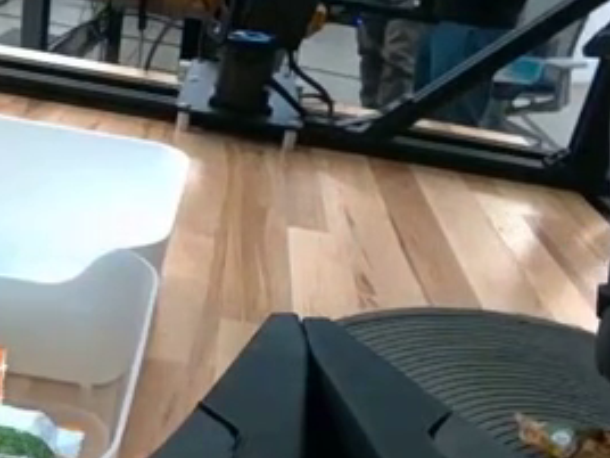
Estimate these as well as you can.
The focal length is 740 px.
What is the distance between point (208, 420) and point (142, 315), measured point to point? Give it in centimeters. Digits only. 24.9
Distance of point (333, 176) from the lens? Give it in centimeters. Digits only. 70.1
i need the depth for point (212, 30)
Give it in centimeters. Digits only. 73.3
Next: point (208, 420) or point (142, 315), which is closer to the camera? point (208, 420)
